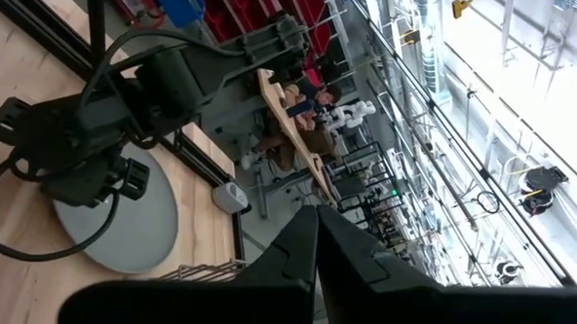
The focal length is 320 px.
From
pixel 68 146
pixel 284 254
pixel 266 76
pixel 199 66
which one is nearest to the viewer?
pixel 284 254

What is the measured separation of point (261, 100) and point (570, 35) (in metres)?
2.881

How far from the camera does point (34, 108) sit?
0.267 meters

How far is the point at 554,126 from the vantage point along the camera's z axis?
3.441 m

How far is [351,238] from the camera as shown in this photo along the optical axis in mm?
78

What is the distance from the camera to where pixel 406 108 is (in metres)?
5.352

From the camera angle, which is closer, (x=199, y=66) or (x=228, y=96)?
(x=199, y=66)

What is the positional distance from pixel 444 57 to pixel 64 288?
525.6 cm

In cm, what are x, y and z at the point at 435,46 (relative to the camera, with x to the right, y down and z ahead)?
(208.7, -165.1, 449.4)

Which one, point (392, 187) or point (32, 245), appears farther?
point (392, 187)

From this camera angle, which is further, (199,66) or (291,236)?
(199,66)

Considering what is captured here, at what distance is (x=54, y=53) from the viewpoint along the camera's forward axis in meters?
0.527

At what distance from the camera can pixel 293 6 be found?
332.9 cm

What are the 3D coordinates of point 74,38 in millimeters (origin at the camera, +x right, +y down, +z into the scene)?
(-390, -225, 563)

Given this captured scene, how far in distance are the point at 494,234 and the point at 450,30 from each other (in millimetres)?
2950

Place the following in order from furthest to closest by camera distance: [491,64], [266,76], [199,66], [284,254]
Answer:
[491,64]
[266,76]
[199,66]
[284,254]

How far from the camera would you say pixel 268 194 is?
3538 millimetres

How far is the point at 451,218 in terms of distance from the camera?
16.373 feet

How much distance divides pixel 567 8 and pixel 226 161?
3.439 metres

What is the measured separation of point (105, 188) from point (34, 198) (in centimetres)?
10.8

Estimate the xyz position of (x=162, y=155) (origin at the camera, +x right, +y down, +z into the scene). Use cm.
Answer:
(-28.9, -1.6, 71.7)

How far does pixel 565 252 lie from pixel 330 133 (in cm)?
329.6

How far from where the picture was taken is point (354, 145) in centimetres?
479.8
